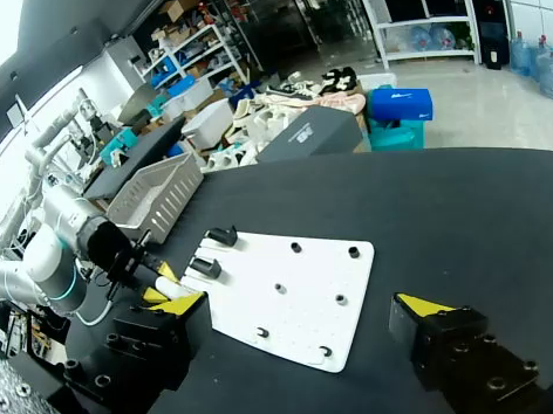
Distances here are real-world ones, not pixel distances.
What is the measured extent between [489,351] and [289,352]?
232 millimetres

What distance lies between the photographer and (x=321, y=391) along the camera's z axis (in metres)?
0.199

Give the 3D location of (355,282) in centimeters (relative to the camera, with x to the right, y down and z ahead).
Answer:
(8.7, 8.5, 25.8)

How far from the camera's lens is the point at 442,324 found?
0.061 meters

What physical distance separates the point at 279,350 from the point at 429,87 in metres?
2.486

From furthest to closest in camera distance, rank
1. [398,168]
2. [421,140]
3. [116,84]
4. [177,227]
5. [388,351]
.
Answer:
[116,84], [421,140], [177,227], [398,168], [388,351]

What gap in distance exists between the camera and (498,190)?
0.762 feet

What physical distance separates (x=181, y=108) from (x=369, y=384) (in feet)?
9.768

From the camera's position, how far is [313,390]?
0.669 feet

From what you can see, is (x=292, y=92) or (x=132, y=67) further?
(x=132, y=67)

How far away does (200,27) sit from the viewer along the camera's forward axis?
274.2cm

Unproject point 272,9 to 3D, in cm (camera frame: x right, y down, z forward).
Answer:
(-18.0, -355.3, 341.6)

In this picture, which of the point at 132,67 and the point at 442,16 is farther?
the point at 132,67

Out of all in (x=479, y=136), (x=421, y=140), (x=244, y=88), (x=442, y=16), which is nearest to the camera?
(x=421, y=140)

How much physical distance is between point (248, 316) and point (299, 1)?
455.8cm

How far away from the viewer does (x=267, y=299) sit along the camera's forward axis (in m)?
0.298

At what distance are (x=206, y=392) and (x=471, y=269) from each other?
1.166 feet

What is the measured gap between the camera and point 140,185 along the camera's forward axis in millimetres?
774

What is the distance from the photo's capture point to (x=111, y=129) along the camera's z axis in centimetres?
130.5

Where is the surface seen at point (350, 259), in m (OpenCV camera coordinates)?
(0.088, 0.062, 0.280)

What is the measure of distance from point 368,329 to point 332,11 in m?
4.384

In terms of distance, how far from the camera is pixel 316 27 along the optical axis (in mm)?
3368

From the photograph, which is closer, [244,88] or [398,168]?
[398,168]
